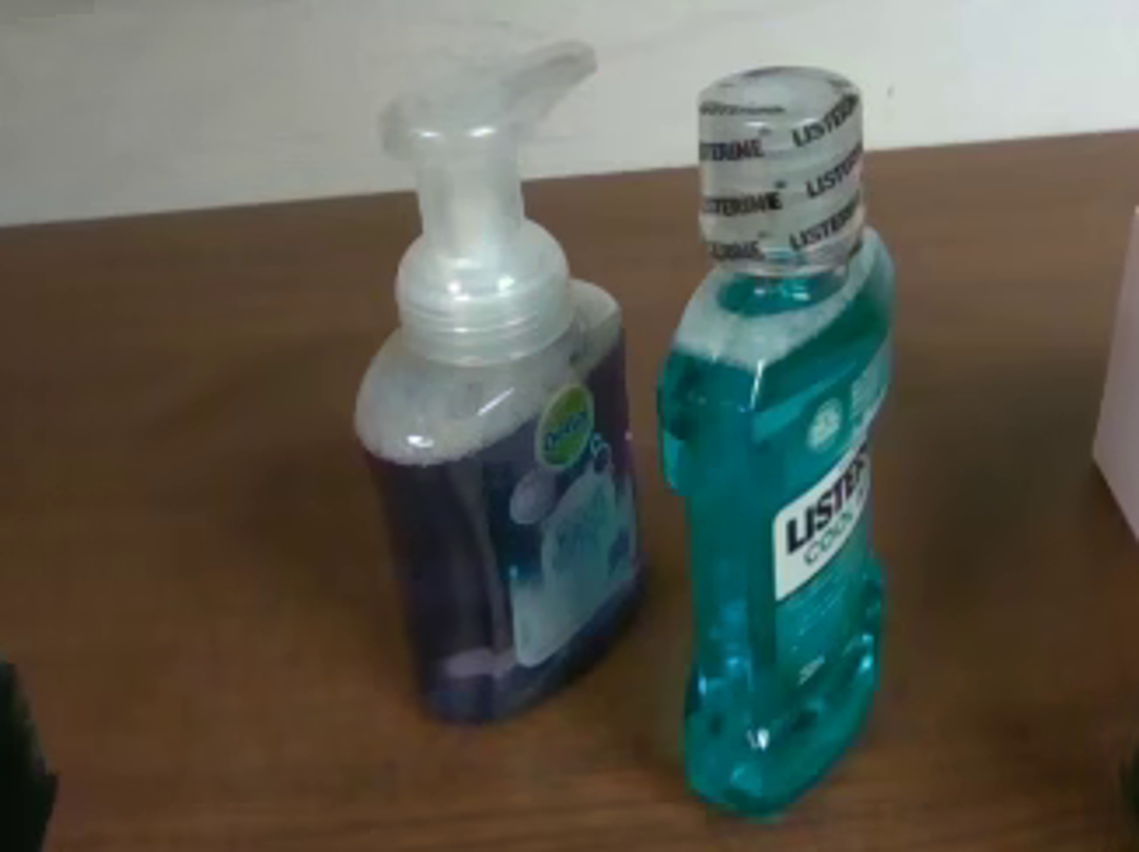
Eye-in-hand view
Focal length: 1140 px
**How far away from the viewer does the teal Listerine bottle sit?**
211 mm

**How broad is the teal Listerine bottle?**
42 mm

